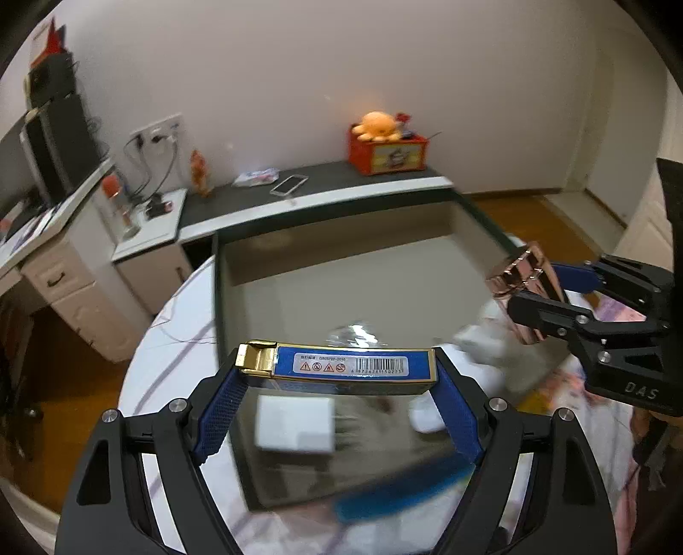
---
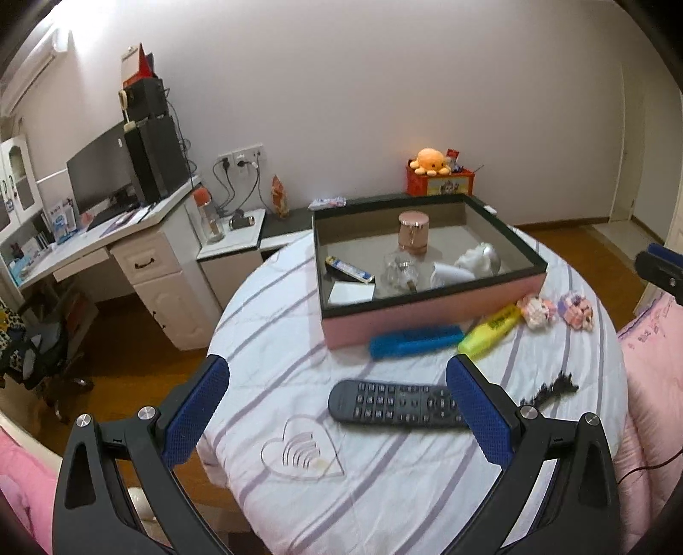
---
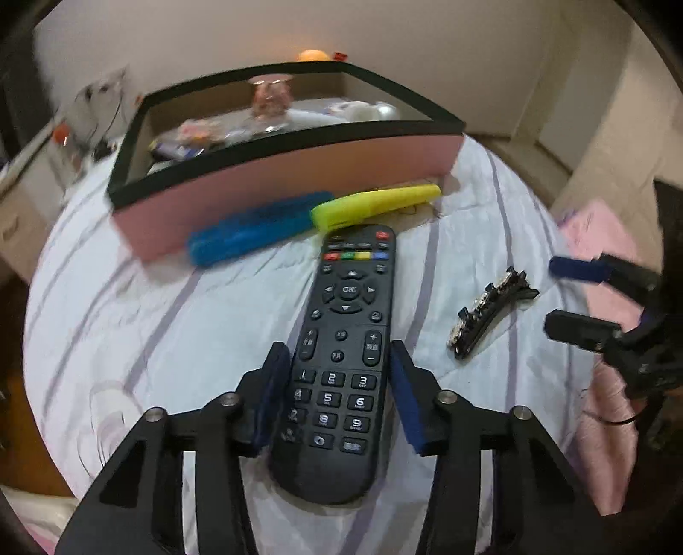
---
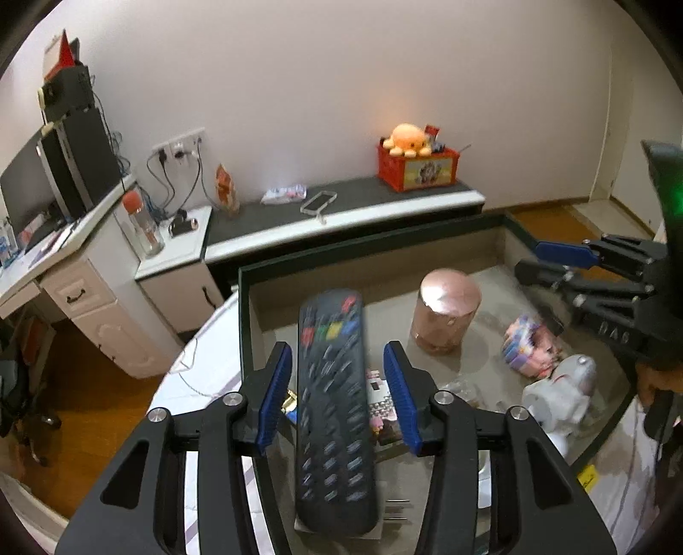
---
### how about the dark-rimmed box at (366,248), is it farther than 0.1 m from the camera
Yep.

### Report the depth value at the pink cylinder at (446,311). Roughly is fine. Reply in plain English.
Around 0.16 m.

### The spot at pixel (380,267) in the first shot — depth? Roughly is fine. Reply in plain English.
Close to 0.27 m.

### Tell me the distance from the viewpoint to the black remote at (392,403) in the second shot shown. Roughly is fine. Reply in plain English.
Roughly 0.20 m from the viewpoint.

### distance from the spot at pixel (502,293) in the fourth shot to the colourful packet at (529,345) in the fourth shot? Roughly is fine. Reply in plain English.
About 0.08 m apart.

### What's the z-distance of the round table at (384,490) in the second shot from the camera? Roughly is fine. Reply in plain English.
0.15 m from the camera.

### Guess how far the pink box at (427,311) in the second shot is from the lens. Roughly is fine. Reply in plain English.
It's 0.26 m away.

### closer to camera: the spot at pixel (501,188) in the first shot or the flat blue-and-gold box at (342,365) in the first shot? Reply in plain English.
the flat blue-and-gold box at (342,365) in the first shot

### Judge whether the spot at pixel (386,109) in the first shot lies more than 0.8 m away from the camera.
Yep.

